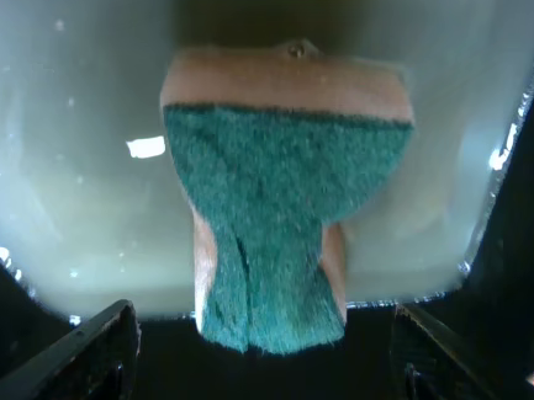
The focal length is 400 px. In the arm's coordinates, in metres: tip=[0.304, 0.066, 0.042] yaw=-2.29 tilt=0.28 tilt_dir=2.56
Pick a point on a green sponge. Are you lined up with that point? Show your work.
Green sponge: pixel (281, 168)
Where the gripper would land: (260, 270)
Offset right in the image ≈ 0.005 m
Offset up in the image ≈ 0.032 m
Image right, in the arm's axes = (cos(yaw), sin(yaw)) = (cos(-2.29), sin(-2.29)) = (-0.659, -0.752)
Image up, in the arm's axes = (-sin(yaw), cos(yaw)) = (0.752, -0.659)
Move = offset right × image right + offset up × image up = 0.005 × (-0.659, -0.752) + 0.032 × (0.752, -0.659) = (0.021, -0.025) m
New position = tip + move = (0.304, 0.066) + (0.021, -0.025) = (0.325, 0.041) m
Length of the move = √(0.021² + (-0.025)²) = 0.033 m
Lined up (within 0.02 m)? 0.033 ≥ 0.02, so no
